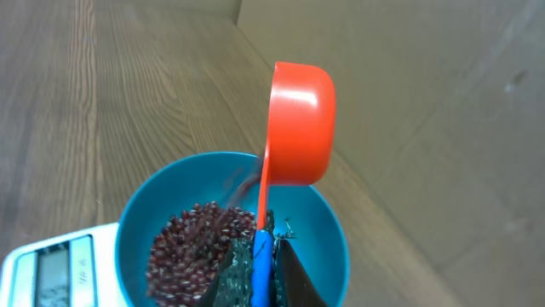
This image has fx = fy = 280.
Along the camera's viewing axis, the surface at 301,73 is 11.6 cm out.
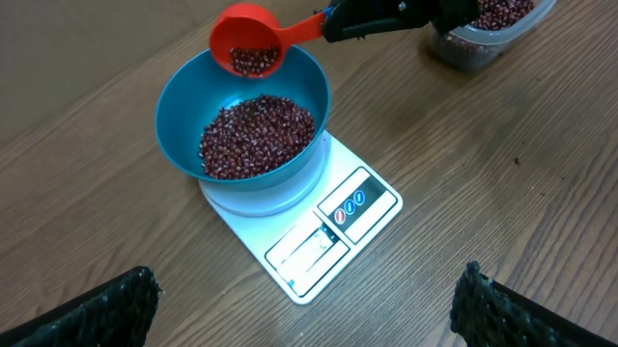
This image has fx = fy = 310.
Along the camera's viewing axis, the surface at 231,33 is 27.1 cm out.
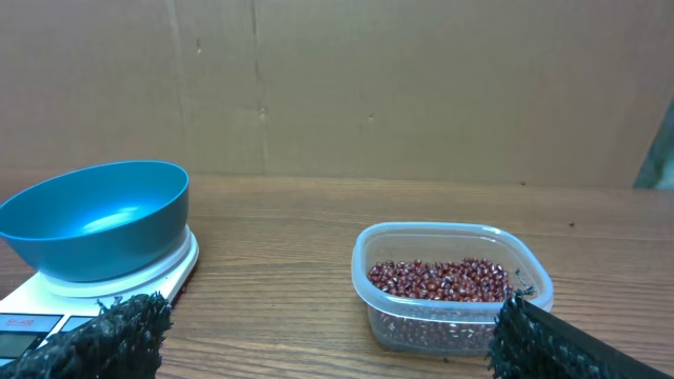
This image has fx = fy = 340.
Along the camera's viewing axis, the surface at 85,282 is 31.4 cm out.
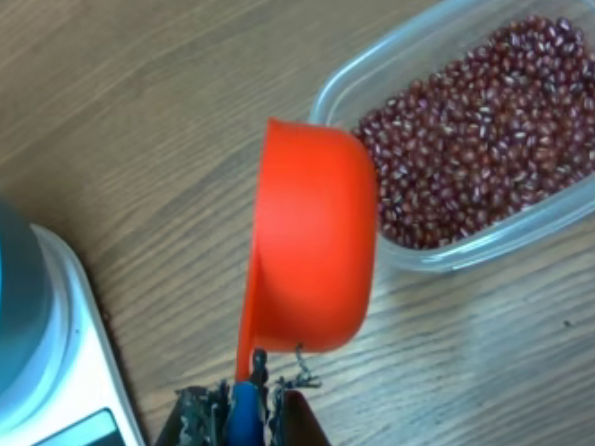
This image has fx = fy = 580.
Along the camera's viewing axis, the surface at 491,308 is 32.5 cm out.
